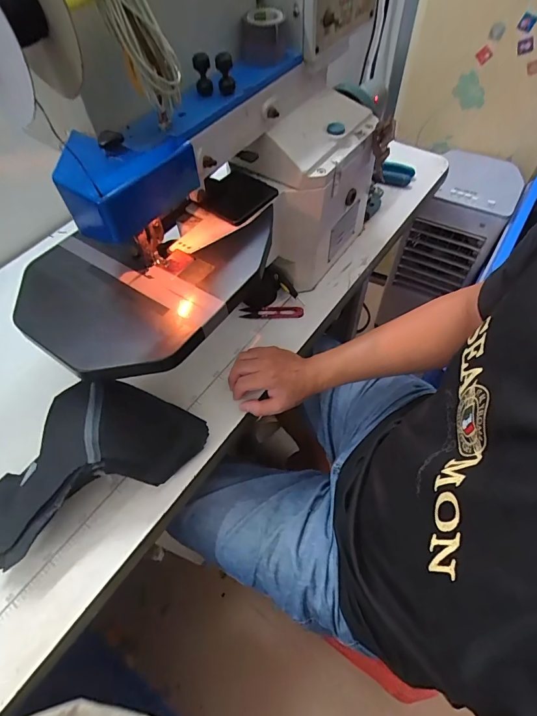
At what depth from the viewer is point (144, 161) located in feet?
1.138

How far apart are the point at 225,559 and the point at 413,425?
0.321 m

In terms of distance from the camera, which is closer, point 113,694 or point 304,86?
point 304,86

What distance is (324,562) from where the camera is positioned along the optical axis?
0.496 metres

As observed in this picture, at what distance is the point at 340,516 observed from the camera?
49.1cm

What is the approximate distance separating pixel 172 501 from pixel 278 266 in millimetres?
363

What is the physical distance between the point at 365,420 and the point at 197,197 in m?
0.397

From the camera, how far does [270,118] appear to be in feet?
1.516

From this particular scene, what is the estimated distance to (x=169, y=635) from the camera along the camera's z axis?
3.189 ft

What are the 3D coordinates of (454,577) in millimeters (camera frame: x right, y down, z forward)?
(115, 135, 239)

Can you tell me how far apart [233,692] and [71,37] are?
1.189m

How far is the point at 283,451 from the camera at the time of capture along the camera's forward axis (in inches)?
41.36

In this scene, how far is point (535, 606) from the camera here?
17.5 centimetres

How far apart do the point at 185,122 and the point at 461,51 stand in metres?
0.891

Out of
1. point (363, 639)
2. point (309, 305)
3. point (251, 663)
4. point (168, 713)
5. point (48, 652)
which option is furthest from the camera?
point (251, 663)

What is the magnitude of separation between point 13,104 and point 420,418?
1.501 feet

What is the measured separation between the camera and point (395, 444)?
45.1 cm

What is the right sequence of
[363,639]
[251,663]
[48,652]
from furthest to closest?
[251,663]
[363,639]
[48,652]

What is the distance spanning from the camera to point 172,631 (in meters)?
0.980

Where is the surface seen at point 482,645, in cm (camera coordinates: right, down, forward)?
(10.9, 14.7, 19.8)

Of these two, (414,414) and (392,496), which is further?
(414,414)

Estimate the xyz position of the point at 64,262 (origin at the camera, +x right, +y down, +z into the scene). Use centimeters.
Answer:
(-23.6, -11.0, 44.8)
